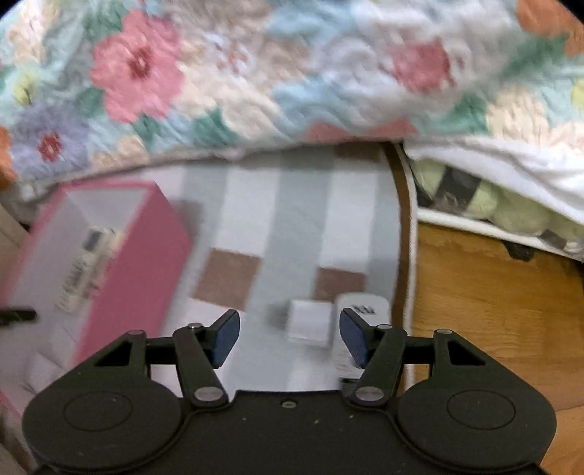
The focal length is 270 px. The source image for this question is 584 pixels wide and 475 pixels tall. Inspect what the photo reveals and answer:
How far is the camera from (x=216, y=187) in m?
0.34

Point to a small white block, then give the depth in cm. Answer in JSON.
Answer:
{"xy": [308, 323], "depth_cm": 24.6}

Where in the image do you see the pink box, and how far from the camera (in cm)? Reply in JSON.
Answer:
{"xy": [142, 263], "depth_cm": 24.1}

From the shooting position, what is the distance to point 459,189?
0.25 meters

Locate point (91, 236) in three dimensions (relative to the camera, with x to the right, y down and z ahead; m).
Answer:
(-0.307, -0.026, 0.346)

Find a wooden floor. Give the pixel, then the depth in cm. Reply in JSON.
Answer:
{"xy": [493, 311], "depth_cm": 25.0}

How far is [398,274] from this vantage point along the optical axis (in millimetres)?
284

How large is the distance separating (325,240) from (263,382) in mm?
167

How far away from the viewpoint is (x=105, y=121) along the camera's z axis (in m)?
0.27

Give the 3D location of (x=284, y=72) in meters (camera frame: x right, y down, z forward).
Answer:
(-0.003, -0.139, 0.179)

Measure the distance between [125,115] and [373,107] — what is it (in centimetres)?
29.2

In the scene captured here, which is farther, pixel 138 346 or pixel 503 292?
pixel 503 292

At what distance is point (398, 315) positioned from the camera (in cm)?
26.1

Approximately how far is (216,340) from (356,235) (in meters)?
0.24

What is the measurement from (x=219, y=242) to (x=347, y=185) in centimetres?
16.8

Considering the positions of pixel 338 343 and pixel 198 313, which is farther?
pixel 198 313

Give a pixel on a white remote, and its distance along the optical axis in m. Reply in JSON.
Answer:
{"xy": [374, 309], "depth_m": 0.252}

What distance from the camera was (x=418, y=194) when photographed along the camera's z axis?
0.30 m

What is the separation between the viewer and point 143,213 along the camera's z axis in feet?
0.77

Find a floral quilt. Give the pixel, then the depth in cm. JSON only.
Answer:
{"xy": [292, 73], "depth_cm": 17.6}

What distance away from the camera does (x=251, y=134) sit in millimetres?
240

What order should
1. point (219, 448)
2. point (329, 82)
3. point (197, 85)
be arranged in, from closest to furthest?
point (219, 448), point (329, 82), point (197, 85)

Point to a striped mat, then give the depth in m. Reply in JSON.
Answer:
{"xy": [288, 219], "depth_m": 0.320}
